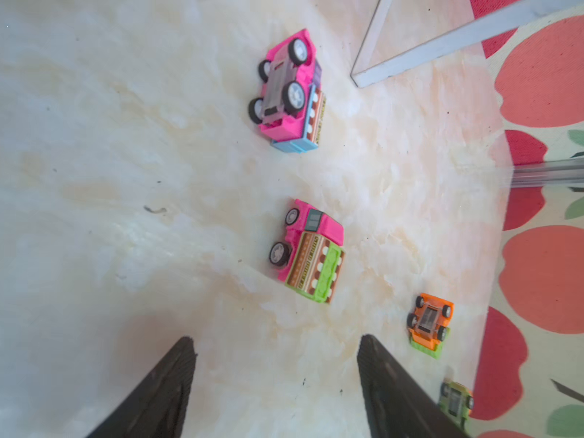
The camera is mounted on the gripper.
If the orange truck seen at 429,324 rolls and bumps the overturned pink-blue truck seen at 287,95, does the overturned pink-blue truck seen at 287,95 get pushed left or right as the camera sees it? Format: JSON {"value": "left"}
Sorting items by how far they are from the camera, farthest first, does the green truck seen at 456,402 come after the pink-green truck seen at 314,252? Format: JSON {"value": "no"}
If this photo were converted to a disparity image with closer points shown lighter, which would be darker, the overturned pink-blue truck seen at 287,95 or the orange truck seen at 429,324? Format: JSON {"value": "the orange truck"}
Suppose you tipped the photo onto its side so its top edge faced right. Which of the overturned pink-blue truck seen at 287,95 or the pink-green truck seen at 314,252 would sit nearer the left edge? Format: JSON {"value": "the pink-green truck"}
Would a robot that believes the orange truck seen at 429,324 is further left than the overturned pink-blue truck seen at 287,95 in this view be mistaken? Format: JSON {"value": "yes"}
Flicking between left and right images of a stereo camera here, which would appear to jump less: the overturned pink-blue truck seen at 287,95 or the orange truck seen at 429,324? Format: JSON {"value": "the orange truck"}
